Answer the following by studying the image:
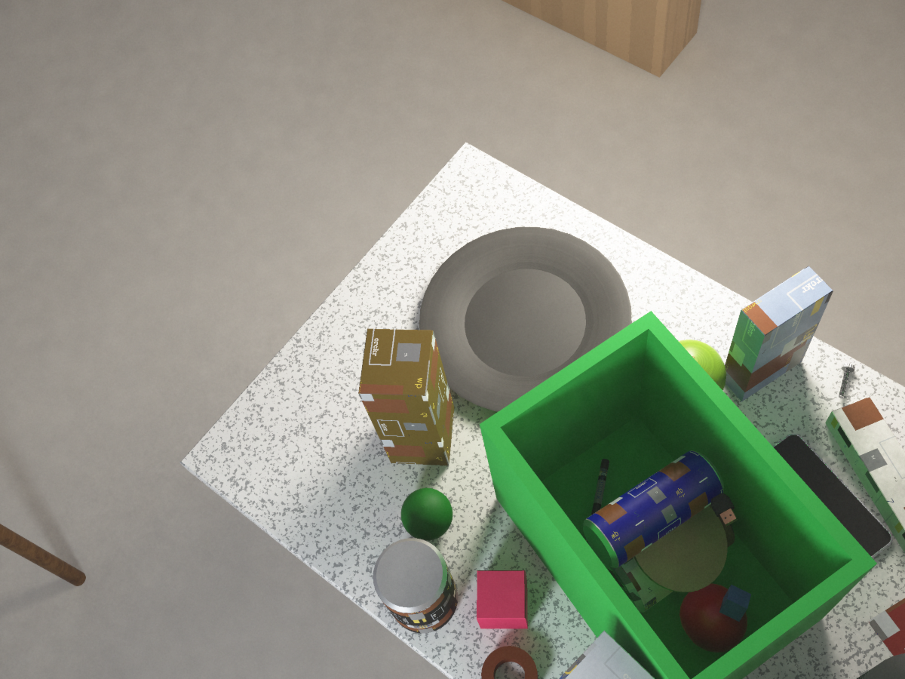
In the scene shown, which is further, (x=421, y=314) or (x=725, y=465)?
(x=421, y=314)

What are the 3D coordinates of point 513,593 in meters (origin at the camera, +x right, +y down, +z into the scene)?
(0.062, 0.259, 1.058)

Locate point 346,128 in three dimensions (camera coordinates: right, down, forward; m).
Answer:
(-0.245, -0.488, 2.399)

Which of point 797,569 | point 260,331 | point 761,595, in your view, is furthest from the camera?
point 260,331

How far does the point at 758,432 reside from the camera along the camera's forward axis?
92.9 cm

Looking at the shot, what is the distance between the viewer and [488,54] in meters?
2.453

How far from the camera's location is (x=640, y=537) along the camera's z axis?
0.957 meters

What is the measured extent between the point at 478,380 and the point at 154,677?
1.043 m

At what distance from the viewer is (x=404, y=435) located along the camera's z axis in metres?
1.106

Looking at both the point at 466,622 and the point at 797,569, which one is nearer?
the point at 797,569

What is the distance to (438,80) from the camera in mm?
2434

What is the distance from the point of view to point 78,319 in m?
2.243

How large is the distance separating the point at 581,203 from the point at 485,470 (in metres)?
1.176

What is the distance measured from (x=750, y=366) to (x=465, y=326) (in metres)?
0.340

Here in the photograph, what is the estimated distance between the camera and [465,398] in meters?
1.198

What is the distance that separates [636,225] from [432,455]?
3.872 feet

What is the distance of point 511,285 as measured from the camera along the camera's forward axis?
1.273 meters

